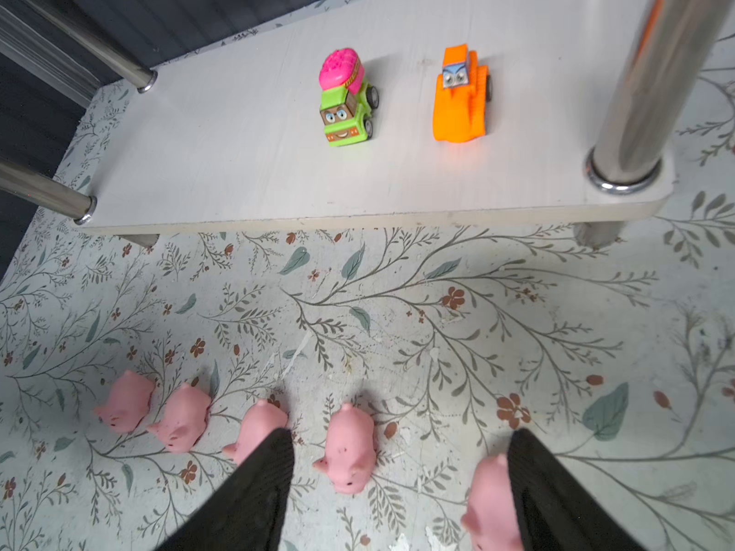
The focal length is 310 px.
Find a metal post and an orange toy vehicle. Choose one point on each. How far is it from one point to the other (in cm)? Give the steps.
Metal post: pixel (681, 24), depth ~ 8.3 cm
Orange toy vehicle: pixel (464, 79), depth ~ 16.1 cm
Offset in the image plane ~ 5.3 cm
Depth offset = 16.1 - 8.3 = 7.8 cm
Distance = sqrt(offset in the image plane**2 + depth offset**2) = sqrt(5.3**2 + 7.8**2) = 9.4 cm
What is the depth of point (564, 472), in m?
0.07
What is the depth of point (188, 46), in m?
0.54
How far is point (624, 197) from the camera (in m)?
0.14
